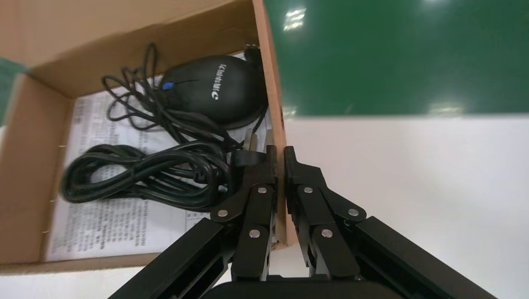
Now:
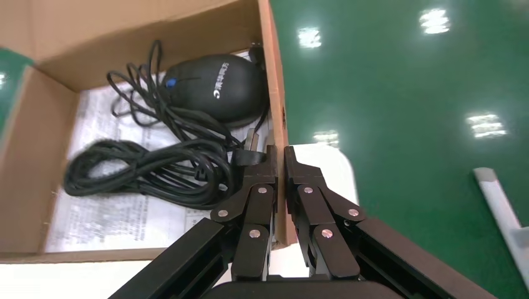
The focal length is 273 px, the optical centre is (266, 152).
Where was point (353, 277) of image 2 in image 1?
on the gripper
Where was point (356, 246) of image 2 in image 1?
on the gripper
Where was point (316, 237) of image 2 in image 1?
on the gripper
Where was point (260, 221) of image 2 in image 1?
on the gripper
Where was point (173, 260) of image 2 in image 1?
on the gripper
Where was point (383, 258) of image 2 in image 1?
on the gripper
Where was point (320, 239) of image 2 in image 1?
on the gripper
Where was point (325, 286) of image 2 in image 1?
on the gripper
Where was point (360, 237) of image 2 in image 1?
on the gripper
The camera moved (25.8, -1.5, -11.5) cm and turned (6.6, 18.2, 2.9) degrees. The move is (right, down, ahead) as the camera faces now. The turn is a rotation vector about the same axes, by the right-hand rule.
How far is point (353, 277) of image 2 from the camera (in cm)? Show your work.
In image 1: it moves with the camera, so can't triangulate
Estimated depth ≈ 7.2 cm
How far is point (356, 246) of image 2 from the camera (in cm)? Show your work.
In image 1: it moves with the camera, so can't triangulate
Estimated depth ≈ 9.7 cm
